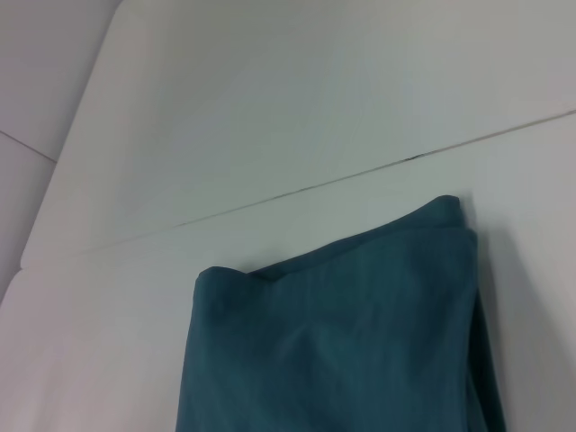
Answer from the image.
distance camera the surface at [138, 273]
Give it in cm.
Around 61.2 cm.

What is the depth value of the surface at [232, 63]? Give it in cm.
68.9 cm from the camera.

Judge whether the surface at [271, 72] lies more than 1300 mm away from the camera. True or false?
false

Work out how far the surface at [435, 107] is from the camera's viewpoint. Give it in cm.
It's 43.2 cm away.

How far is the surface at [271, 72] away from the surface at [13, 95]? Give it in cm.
It comes to 55.5 cm.

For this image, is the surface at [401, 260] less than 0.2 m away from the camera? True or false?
false

